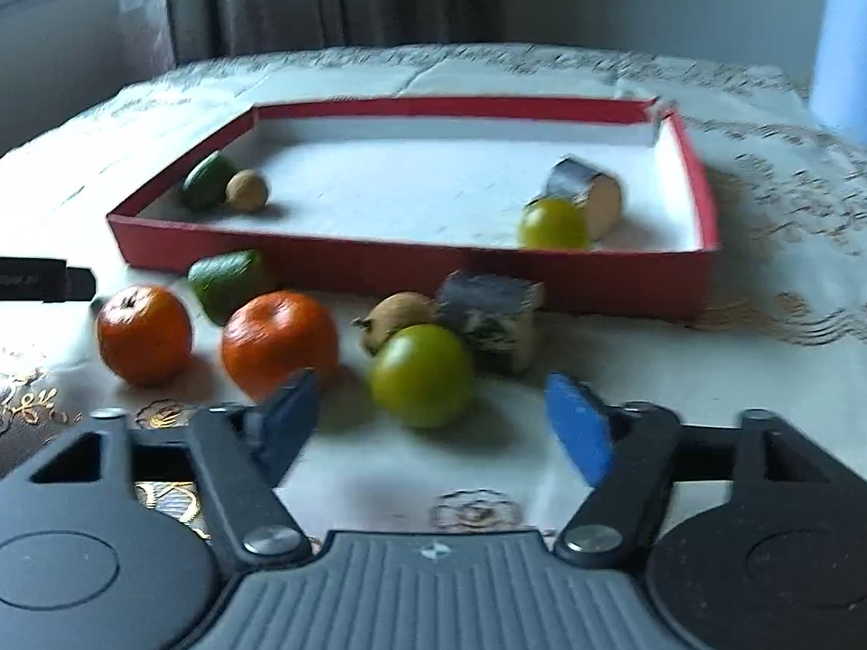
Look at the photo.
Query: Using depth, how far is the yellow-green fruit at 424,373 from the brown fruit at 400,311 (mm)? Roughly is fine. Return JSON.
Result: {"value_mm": 37}
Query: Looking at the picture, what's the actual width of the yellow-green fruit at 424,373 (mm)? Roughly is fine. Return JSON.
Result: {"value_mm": 35}
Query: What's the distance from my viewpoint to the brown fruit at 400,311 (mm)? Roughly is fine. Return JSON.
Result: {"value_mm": 201}
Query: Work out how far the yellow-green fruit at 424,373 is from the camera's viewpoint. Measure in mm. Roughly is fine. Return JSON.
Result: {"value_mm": 170}
